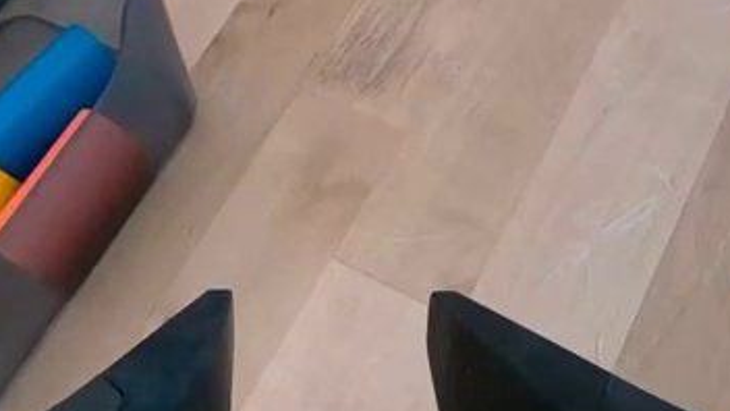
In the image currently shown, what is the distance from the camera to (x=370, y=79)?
0.875ft

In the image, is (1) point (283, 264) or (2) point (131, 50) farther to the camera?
(1) point (283, 264)

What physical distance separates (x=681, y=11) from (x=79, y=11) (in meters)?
0.250

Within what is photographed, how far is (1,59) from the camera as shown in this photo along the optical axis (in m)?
0.289

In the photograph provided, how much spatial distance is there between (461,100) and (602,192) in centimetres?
5.9

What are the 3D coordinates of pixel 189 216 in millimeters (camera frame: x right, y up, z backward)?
(-66, -4, -248)

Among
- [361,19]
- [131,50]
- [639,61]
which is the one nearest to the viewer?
[131,50]

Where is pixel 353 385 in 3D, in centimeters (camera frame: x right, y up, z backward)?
(-0.4, -5.8, -21.7)

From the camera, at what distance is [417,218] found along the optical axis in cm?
24.0

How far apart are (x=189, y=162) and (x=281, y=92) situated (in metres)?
0.046

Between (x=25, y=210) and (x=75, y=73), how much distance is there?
6.8 cm

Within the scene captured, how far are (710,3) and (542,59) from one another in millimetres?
63

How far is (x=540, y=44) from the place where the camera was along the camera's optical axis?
0.266m

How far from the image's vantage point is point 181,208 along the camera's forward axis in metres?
0.250

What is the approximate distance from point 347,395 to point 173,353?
145mm

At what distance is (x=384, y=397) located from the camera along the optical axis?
0.215m

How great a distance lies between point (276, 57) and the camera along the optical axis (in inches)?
10.86

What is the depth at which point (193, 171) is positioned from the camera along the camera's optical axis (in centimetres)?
25.6

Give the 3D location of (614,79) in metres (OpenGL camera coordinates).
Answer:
(0.088, 0.045, -0.257)

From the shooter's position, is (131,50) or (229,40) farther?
(229,40)

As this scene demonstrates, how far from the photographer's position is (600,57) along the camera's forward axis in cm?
26.1

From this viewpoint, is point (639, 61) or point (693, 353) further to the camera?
point (639, 61)

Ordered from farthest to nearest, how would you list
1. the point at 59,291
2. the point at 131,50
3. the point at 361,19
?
the point at 361,19
the point at 59,291
the point at 131,50
